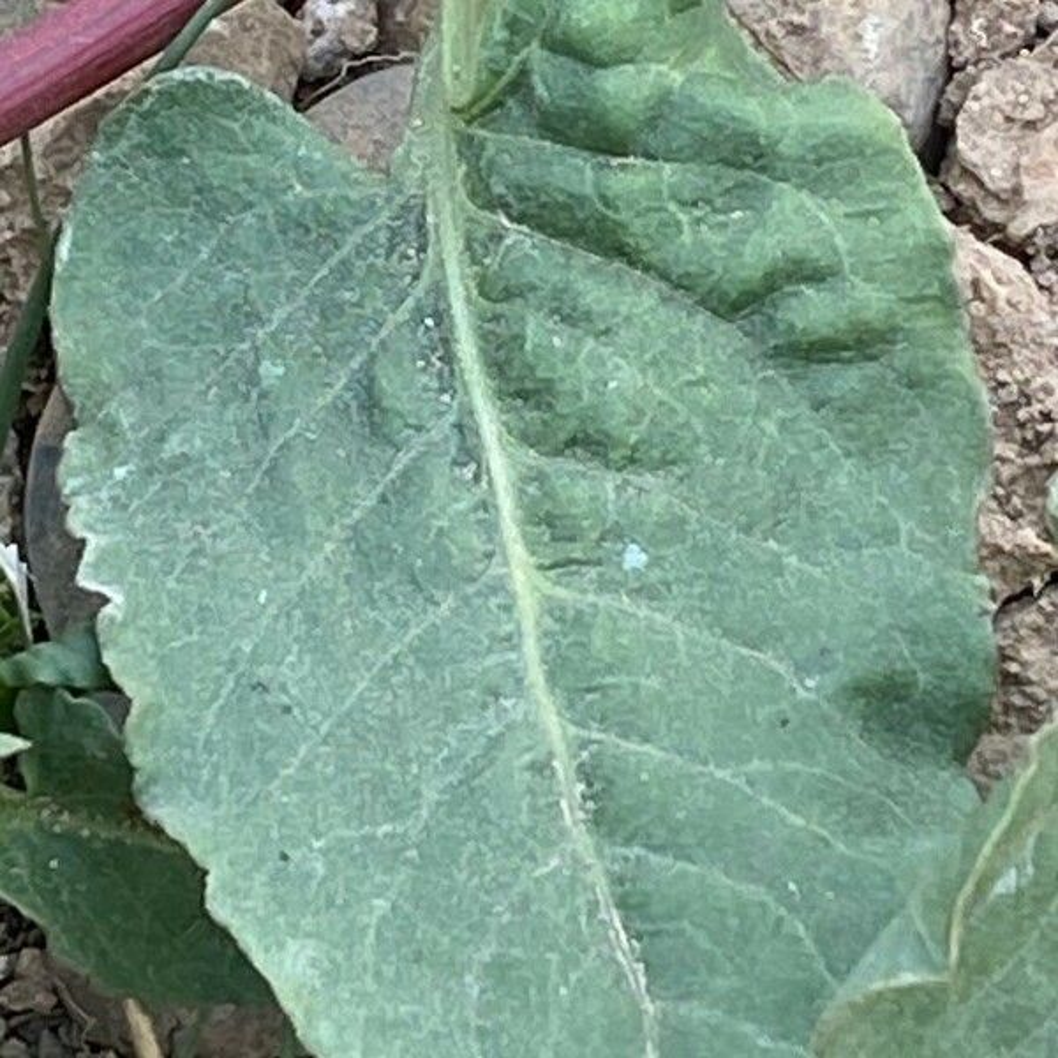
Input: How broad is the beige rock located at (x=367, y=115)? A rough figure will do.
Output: 1 centimetre
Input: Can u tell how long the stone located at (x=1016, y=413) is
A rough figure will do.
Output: 4 centimetres
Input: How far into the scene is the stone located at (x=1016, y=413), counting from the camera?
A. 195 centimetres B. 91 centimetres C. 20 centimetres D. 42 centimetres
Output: D
